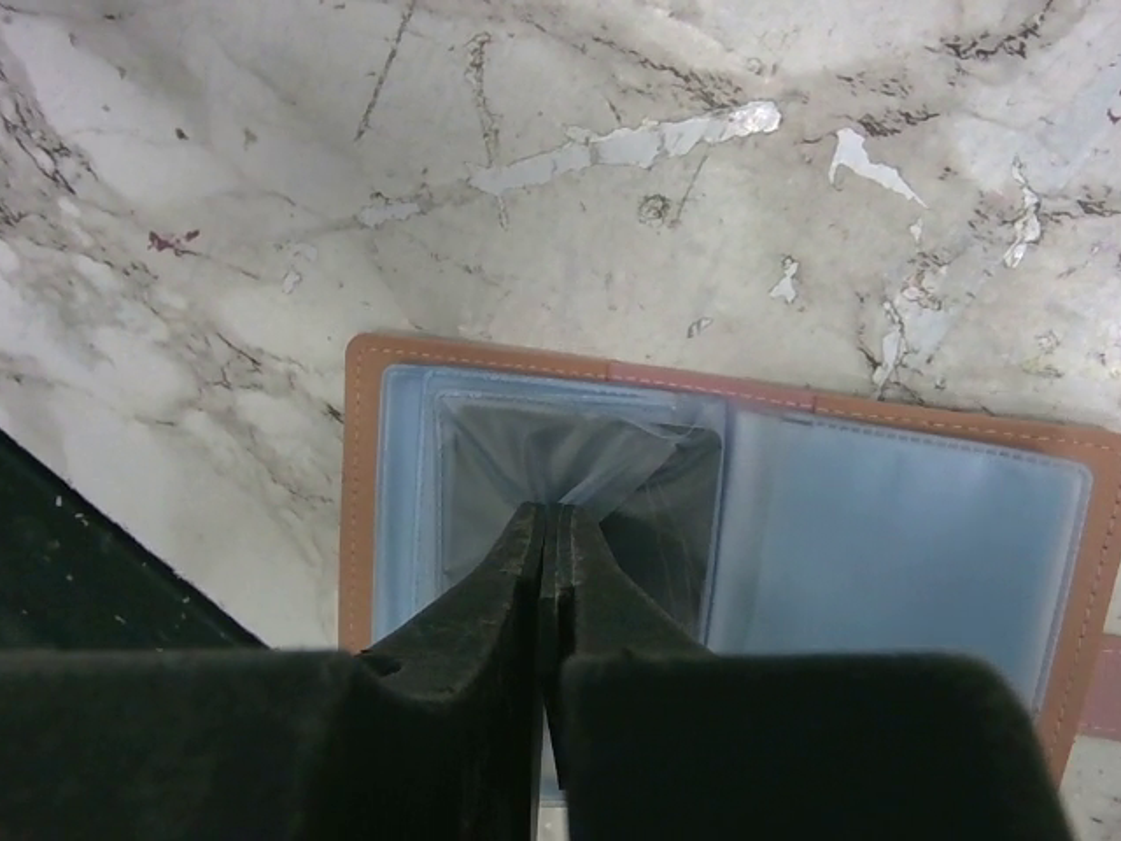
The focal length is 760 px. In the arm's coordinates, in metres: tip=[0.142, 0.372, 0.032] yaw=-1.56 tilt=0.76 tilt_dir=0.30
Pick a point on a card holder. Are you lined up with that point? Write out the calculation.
Card holder: at (908, 526)
Where the gripper would land, going straight down: (579, 496)
Gap right in the picture ≈ 0.068 m
Gap up in the picture ≈ -0.002 m
Picture right, in the arm's axes = (cos(yaw), sin(yaw)) = (cos(-1.56), sin(-1.56)) = (0.011, -1.000)
Picture up, in the arm's axes = (-sin(yaw), cos(yaw)) = (1.000, 0.011)
Move = gap right · picture right + gap up · picture up = 0.068 · (0.011, -1.000) + (-0.002) · (1.000, 0.011) = (-0.001, -0.068) m
New position = tip + move = (0.142, 0.372) + (-0.001, -0.068) = (0.141, 0.304) m
Length of the move = √((-0.001)² + (-0.068)²) = 0.068 m
Lined up (within 0.02 m)? 0.068 ≥ 0.02, so no
